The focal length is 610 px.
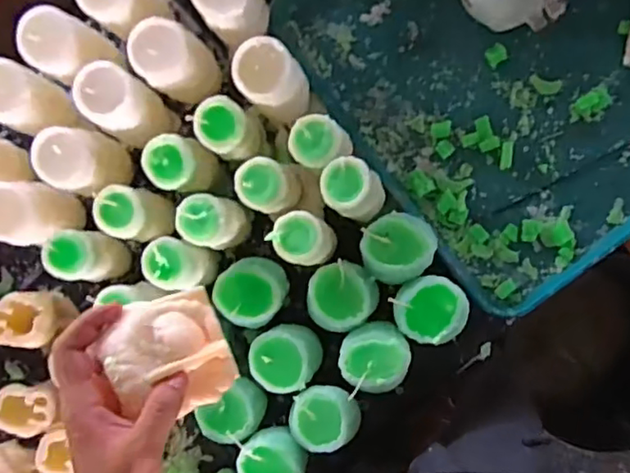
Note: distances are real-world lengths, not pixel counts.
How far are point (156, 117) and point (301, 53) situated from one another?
0.569ft

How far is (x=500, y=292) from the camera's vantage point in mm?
650

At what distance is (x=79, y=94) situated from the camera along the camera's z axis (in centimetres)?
64.9

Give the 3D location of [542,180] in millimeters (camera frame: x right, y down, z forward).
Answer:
(251, -58, 655)

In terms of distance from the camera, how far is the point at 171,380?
422 millimetres

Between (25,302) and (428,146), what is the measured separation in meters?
0.470

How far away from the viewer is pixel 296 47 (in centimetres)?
72.3

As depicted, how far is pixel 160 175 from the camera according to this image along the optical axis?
642mm

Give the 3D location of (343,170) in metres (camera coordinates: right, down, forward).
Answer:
(0.032, -0.059, 0.601)

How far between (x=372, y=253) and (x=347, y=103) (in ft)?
0.596

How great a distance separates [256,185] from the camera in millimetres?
625

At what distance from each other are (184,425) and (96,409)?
32.5 centimetres

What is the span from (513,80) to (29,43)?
0.479 meters

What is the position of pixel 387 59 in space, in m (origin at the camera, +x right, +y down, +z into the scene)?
(0.086, -0.188, 0.701)

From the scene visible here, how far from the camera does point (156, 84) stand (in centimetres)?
65.5

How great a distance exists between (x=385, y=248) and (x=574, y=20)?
311 mm

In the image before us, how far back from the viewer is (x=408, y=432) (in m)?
0.677

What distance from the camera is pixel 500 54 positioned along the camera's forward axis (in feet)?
2.154
